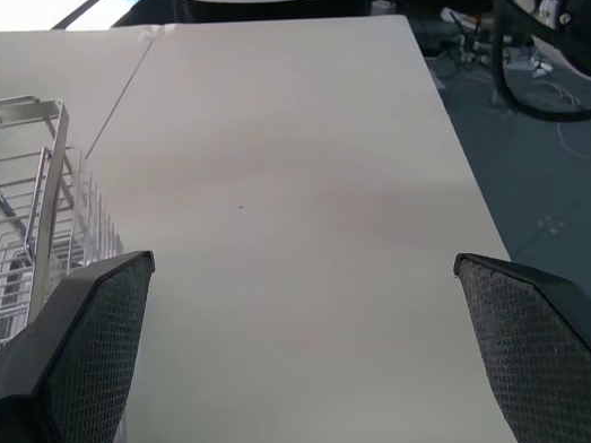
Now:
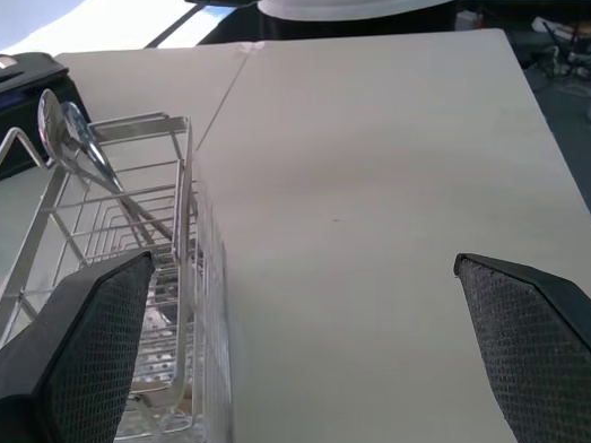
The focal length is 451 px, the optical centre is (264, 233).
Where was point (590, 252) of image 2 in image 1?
[482, 229]
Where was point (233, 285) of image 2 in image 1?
hidden
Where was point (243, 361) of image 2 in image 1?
[140, 362]
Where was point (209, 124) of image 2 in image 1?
[110, 111]
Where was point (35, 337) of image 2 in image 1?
on the gripper
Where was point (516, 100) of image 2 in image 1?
[418, 83]
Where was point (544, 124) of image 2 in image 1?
[442, 107]
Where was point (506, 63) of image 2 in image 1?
[410, 48]
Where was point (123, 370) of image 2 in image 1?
on the gripper
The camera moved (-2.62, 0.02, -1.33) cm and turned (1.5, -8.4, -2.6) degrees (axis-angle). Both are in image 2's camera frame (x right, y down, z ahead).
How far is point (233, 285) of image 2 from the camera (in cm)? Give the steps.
Same point in image 1: hidden, so can't triangulate
Depth by eye: about 35.5 cm
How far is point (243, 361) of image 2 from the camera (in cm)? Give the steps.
Same point in image 1: (140, 362)
Lens distortion: small
Corrected for the turn = (140, 362) rotated by (-1.5, 8.4, 2.6) degrees = (202, 367)
Disparity in x = 202 - 243 = -41 px
Pixels from centre = 202 - 264 = -62 px
Depth = (focal length * move right - pixels from centre * move ahead) / disparity = (451 * (-2.62) - (-62) * (-1.33)) / (-41) = (-1181.62 - 82.46) / (-41) = -1264.08 / (-41) = 30.8 cm
